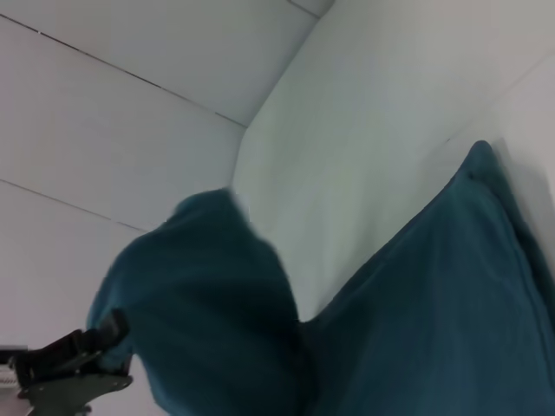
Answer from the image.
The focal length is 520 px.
**checking depth order, pixel (44, 61) or pixel (338, 212) nearer the camera? Tell me briefly.**
Going with pixel (338, 212).

**Which is closer: pixel (171, 57), pixel (341, 390)? Tell me briefly.**
Closer: pixel (341, 390)

**Identify whichever of pixel (449, 146) and pixel (127, 68) lies farther from the camera. Answer in a sentence.**
I'd go with pixel (127, 68).

**So how far away from us is pixel (284, 55) in this picture? Tell me briefly.**
118.3 centimeters from the camera.

**Please determine how far apart pixel (127, 68) and pixel (44, 61) are. Tell me briefly.**
Roughly 18.0 centimeters.

**Straight-line distance, pixel (341, 390) to pixel (284, 55)? Tell me briefly.**
Roughly 88.3 centimeters in a straight line.

